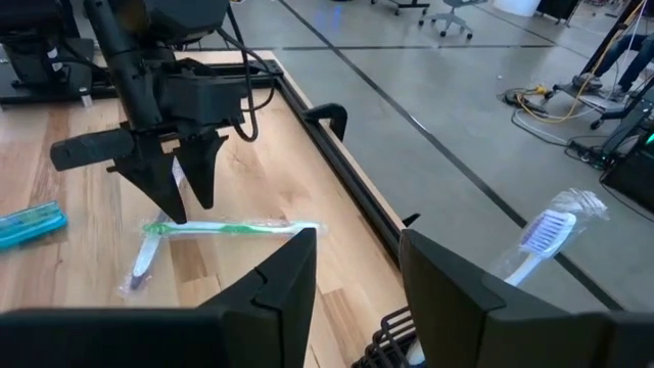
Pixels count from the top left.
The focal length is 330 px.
Along the gripper's pointing direction, the white brush seen at [536, 245] lies ahead of the fingertips by 6.8 cm.
In the camera picture, the jaws need to travel toward the white brush seen at [536, 245] by going down.
In this image, the white brush seen at [536, 245] sits on the gripper's right.
